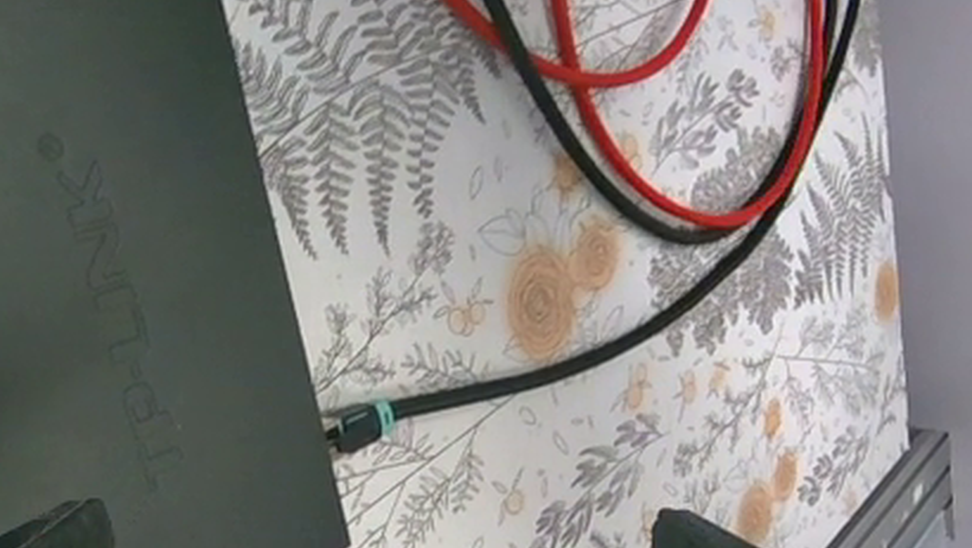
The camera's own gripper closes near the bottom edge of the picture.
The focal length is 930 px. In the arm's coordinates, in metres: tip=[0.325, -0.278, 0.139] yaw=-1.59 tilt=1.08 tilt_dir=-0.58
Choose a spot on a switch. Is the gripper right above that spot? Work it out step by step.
Switch: at (53, 240)
Where the gripper would land: (101, 480)
Offset right in the image ≈ -0.012 m
Offset up in the image ≈ 0.054 m
Image right, in the arm's axes = (cos(yaw), sin(yaw)) = (cos(-1.59), sin(-1.59)) = (-0.019, -1.000)
Image up, in the arm's axes = (-sin(yaw), cos(yaw)) = (1.000, -0.019)
Move = offset right × image right + offset up × image up = -0.012 × (-0.019, -1.000) + 0.054 × (1.000, -0.019) = (0.054, 0.011) m
Target = tip + move = (0.325, -0.278) + (0.054, 0.011) = (0.379, -0.267) m
Distance to move = √(0.054² + 0.011²) = 0.055 m
Lined up (within 0.02 m)? 0.055 ≥ 0.02, so no
